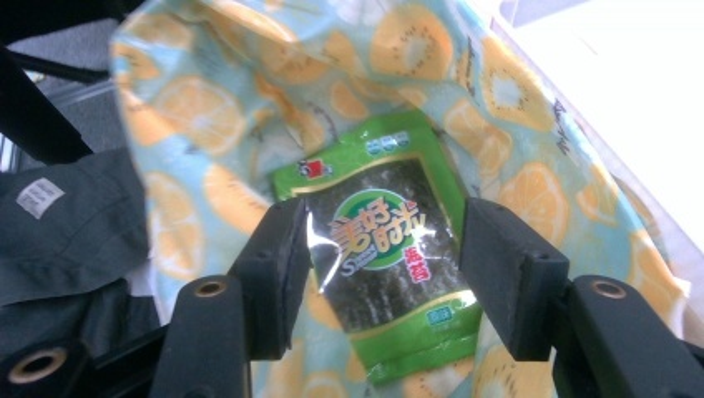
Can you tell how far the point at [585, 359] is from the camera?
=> 6.3 centimetres
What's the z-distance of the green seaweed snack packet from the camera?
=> 20.1 centimetres
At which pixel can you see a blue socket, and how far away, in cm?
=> This image doesn't seem to have a blue socket in it.
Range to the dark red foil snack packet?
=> This image doesn't seem to have a dark red foil snack packet in it.
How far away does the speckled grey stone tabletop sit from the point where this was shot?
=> I can't spot any speckled grey stone tabletop.
